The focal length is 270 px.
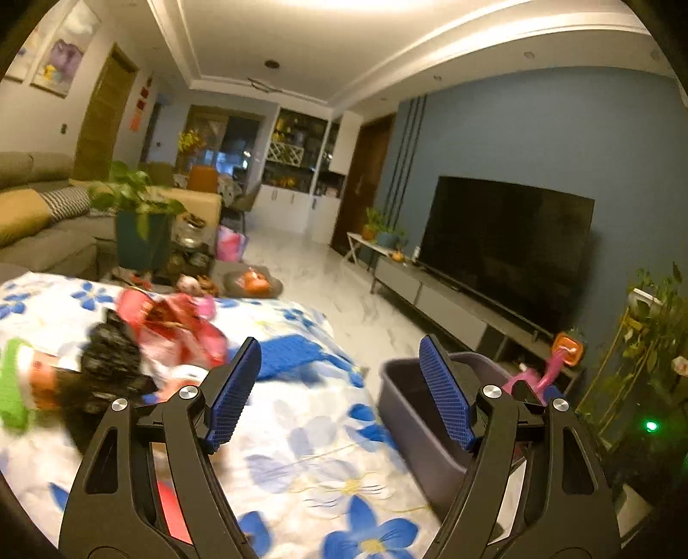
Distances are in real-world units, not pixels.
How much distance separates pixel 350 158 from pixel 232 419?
464.7 centimetres

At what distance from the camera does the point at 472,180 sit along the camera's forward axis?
1.766m

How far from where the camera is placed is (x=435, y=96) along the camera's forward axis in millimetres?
2361

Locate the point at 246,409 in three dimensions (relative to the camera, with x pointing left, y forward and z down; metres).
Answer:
(0.099, 0.233, 0.139)

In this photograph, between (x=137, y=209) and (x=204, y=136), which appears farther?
(x=204, y=136)

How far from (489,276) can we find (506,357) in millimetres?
597

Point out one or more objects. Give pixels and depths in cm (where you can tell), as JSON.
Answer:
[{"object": "bin", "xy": [404, 387]}, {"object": "bench", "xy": [301, 456], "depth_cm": 19.7}]

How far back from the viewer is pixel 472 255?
5.749 ft

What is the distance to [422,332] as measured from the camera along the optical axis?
1879mm

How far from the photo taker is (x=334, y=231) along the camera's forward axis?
14.837 feet

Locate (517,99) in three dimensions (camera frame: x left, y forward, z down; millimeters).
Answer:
(-1442, 1416, -1436)

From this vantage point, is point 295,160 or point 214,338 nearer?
point 214,338

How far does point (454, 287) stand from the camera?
186.2cm

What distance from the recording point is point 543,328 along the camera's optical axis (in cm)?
115.8

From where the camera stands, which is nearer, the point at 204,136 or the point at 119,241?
the point at 119,241

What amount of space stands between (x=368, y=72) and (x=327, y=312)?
3.046 m

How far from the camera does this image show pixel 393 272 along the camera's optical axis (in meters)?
2.217

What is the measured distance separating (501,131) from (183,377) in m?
2.397
